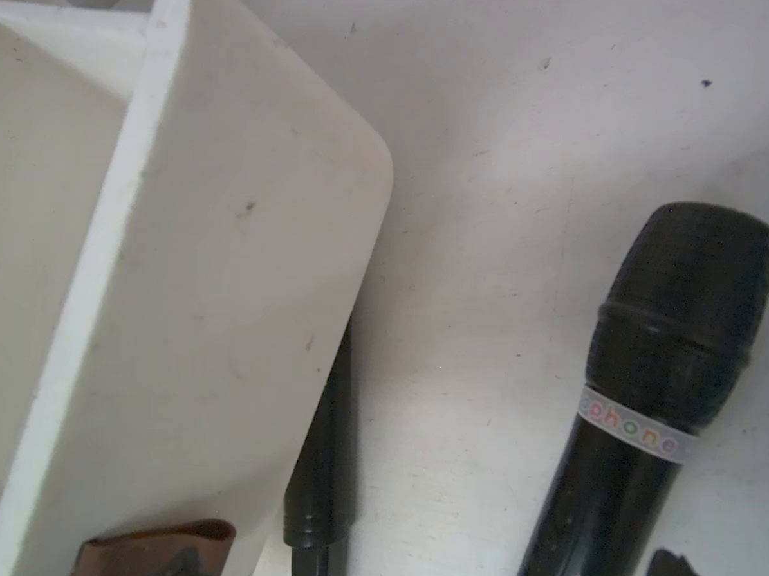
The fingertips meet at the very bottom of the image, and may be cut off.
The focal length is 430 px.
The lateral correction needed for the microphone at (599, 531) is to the right.
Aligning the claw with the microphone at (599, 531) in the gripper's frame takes 54mm to the right and 24mm down.
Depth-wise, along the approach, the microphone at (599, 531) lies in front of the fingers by 31mm.
